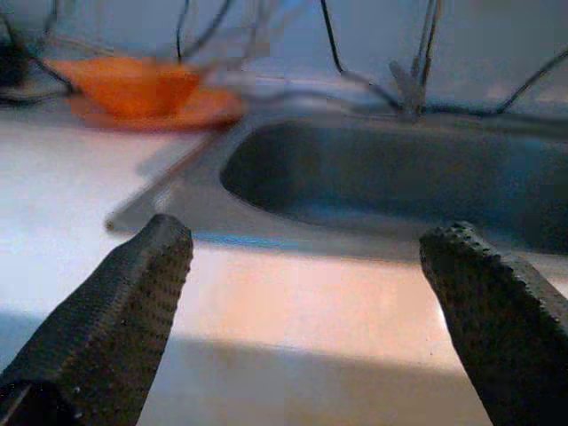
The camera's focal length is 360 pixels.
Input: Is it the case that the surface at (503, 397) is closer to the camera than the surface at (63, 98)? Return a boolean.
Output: true
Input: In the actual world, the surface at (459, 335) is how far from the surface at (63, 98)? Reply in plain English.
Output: Around 617 millimeters, point to point.
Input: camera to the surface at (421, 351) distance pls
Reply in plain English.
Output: Looks like 144 millimeters.
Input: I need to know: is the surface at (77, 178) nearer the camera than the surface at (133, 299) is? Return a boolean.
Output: false
